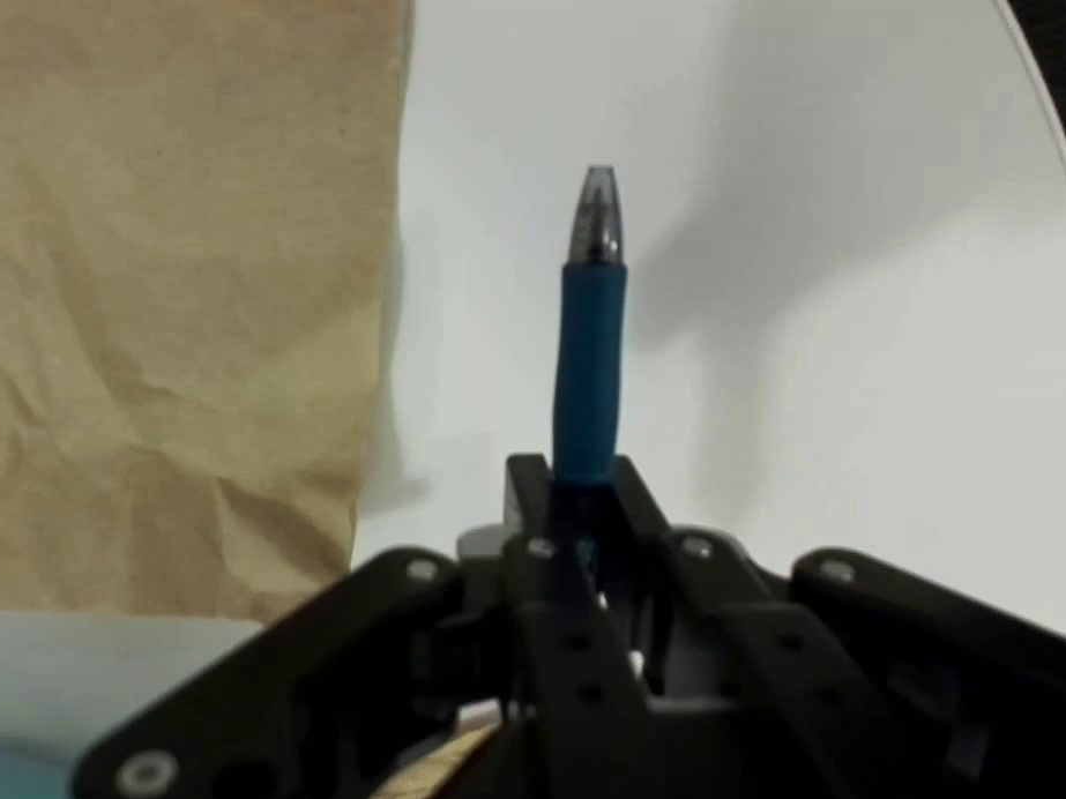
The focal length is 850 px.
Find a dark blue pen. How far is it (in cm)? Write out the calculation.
Position in the image: (594, 275)
Endpoints: (561, 324), (622, 328)
Span in pixels = √((622 − 561)² + (328 − 324)²) = 61 px
Physical span ≈ 1.0 cm
Depth = focal length × physical span ÷ span in pixels = 850 × 1.0 ÷ 61 = 13.9 cm
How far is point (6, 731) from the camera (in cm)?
25.7
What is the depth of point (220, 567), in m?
0.215
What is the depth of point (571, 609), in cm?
10.5
